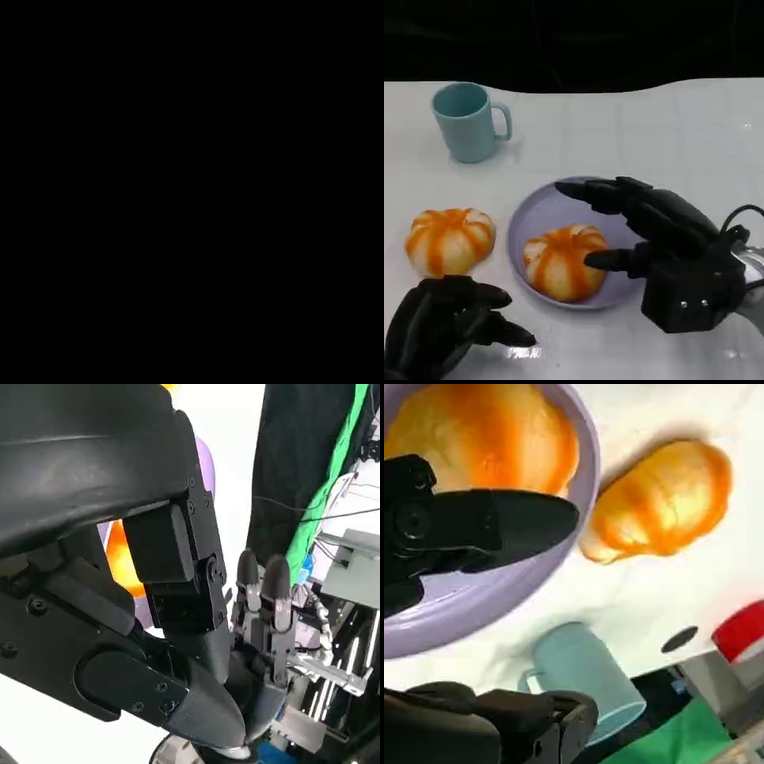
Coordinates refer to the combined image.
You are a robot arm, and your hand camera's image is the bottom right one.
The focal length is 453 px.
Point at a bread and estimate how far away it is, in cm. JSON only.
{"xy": [483, 428], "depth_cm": 17.1}
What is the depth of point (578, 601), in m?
0.399
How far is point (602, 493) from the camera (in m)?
0.287
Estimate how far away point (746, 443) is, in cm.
32.3
